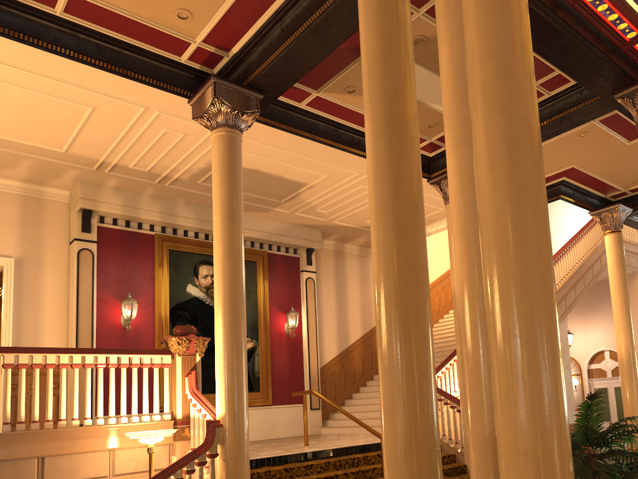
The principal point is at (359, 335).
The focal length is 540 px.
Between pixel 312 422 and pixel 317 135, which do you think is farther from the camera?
pixel 312 422

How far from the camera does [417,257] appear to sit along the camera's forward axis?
3274 millimetres

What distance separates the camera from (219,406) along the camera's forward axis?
5.89 metres

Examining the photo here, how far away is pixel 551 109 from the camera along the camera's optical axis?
761 cm

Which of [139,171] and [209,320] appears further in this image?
[209,320]

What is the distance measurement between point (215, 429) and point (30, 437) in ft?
6.36

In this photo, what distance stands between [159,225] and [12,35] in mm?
5457

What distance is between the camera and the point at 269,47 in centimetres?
590

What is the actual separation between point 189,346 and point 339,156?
427 centimetres

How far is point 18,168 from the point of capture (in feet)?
29.0

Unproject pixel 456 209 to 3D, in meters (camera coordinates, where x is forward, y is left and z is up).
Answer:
(3.94, -0.68, 0.92)

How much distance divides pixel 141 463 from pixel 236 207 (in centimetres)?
321

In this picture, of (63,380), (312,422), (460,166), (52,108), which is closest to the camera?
(460,166)

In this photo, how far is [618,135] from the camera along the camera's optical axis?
879cm

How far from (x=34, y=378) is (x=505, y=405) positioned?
5.32 meters

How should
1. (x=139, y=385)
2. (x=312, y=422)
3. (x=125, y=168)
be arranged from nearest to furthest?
(x=125, y=168) → (x=139, y=385) → (x=312, y=422)

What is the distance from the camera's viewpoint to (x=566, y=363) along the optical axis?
13492 mm

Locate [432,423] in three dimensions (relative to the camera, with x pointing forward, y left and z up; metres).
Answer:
(3.17, -0.42, -0.51)

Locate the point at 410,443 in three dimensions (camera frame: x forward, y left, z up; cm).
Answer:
(311, -29, -62)

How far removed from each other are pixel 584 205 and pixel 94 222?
959 centimetres

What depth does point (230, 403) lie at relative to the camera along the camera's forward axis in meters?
5.85

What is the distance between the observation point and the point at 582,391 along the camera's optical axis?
1838 cm

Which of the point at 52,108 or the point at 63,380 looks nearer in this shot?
the point at 63,380
